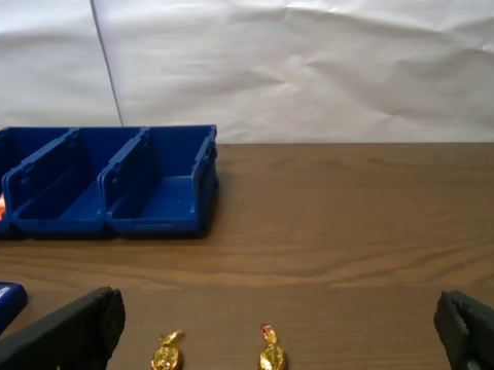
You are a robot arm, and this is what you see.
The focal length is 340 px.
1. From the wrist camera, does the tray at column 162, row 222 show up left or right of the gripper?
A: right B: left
B
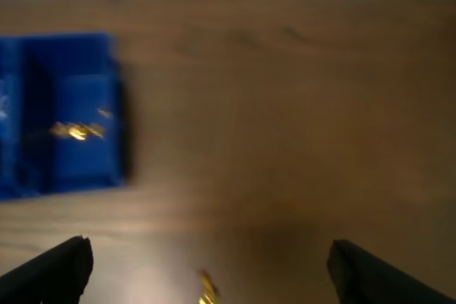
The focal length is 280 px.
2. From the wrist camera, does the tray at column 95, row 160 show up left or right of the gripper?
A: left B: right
A
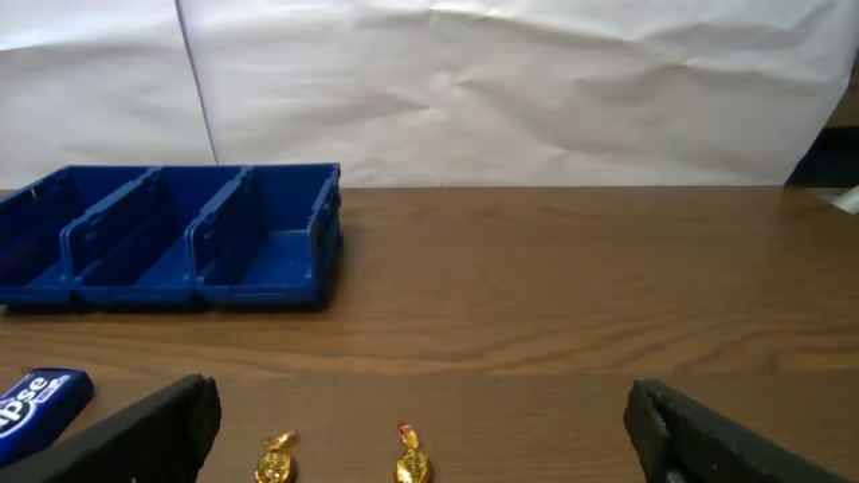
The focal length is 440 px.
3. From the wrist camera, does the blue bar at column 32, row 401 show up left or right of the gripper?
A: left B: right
A
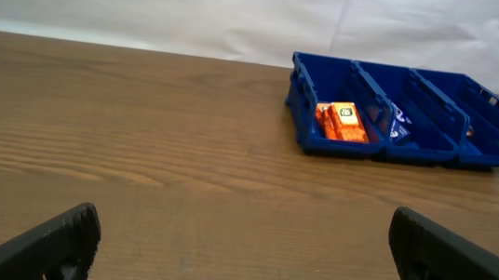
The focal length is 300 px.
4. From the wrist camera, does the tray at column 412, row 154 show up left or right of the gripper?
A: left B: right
B
